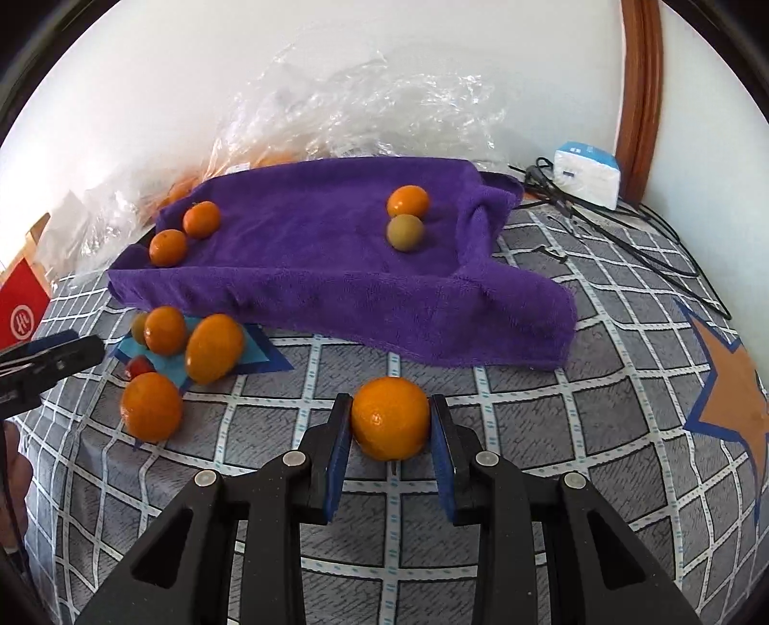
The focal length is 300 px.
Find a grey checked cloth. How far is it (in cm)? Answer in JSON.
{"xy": [607, 417], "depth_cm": 11.0}
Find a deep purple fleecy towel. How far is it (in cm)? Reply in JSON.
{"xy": [300, 252], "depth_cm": 21.4}
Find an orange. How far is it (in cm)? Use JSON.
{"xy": [390, 408], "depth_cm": 10.1}
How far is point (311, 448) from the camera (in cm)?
8.2
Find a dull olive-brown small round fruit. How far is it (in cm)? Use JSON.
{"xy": [404, 229], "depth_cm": 19.3}
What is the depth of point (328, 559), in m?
0.086
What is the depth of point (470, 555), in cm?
8.6
